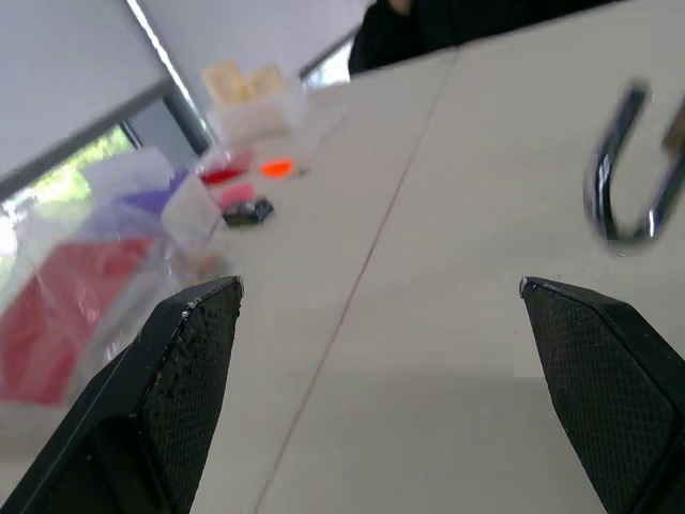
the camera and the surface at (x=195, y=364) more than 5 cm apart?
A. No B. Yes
B
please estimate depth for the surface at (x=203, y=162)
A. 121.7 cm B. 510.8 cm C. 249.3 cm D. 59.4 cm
D
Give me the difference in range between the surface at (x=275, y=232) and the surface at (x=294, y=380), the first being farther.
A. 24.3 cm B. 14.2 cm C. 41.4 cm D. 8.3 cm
B
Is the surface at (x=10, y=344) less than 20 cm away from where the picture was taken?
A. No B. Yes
A
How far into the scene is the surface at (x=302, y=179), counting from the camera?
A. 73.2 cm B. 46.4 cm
B
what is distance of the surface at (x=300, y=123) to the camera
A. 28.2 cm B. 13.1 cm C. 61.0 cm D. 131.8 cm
C
